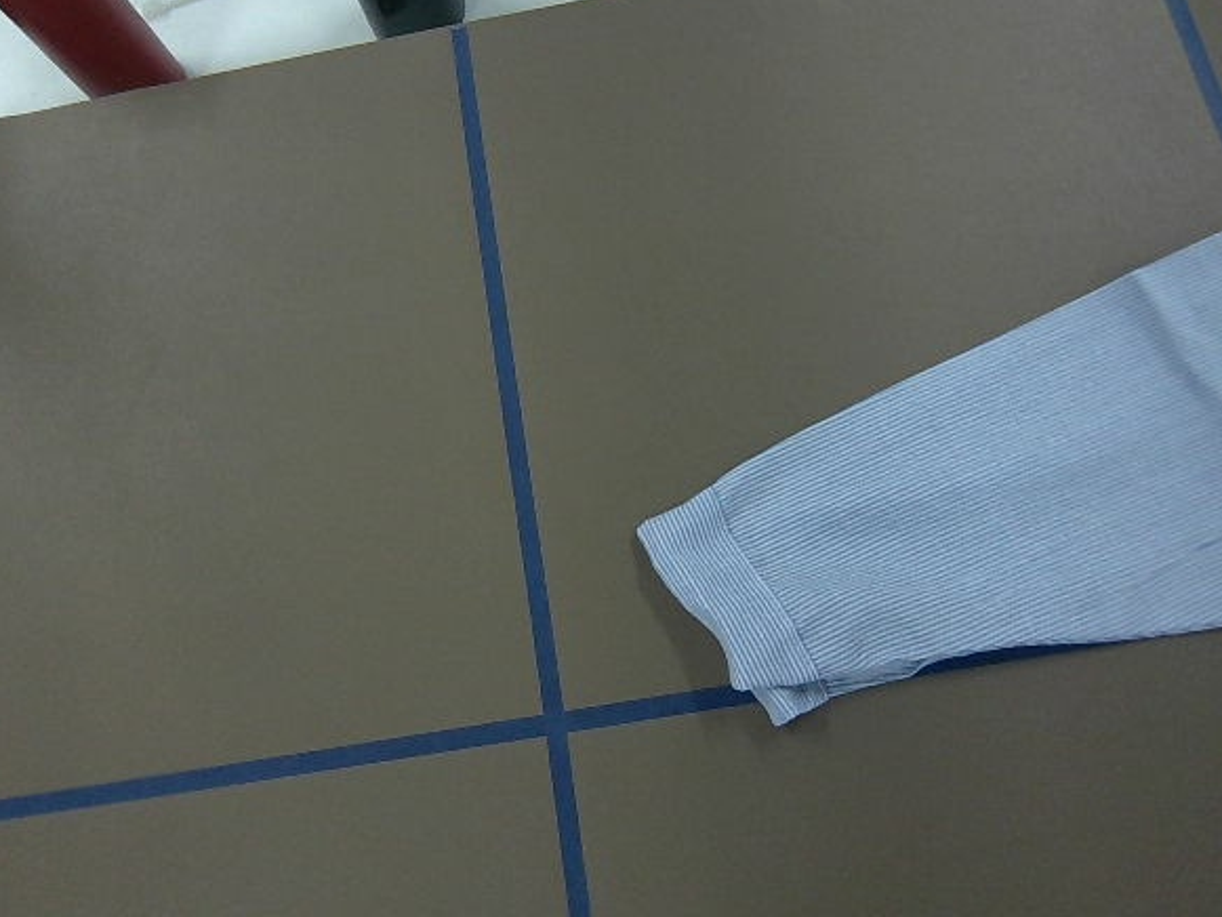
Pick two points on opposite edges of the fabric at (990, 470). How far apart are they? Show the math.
Actual size: about 14.7 cm
Opposite edges: (940, 364), (1073, 643)
Size in pixels = sqrt((1073 - 940)^2 + (643 - 364)^2) = 309 px
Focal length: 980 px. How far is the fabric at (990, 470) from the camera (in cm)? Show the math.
Depth = focal length * actual size / size in pixels = 980 * 14.7 / 309 = 46.6 cm
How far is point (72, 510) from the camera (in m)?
0.521
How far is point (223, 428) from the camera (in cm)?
52.6
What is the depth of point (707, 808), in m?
0.454
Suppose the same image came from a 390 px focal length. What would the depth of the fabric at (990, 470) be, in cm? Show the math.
Depth = focal length * actual size / size in pixels = 390 * 14.7 / 309 = 18.6 cm
